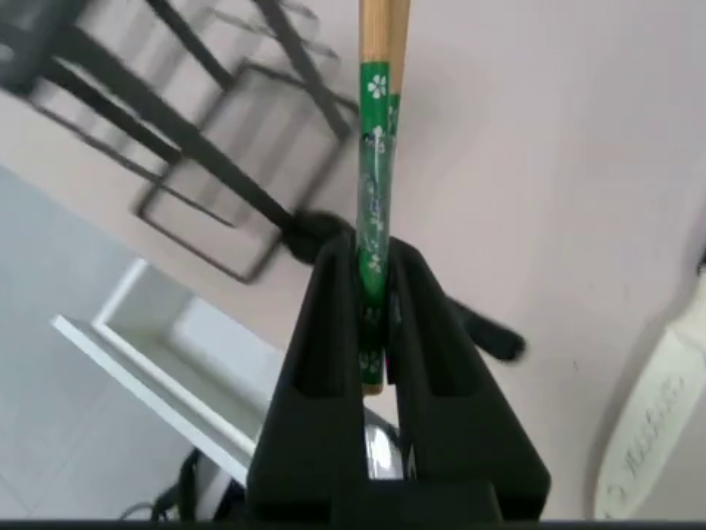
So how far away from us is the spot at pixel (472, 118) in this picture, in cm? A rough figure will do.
roughly 30 centimeters

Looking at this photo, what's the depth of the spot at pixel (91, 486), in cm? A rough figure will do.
roughly 115 centimeters

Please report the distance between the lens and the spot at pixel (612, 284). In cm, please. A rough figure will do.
roughly 25 centimeters

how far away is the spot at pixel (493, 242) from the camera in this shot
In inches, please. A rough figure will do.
roughly 11 inches

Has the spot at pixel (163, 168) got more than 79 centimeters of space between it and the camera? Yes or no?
no

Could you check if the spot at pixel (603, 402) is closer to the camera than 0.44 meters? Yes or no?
yes

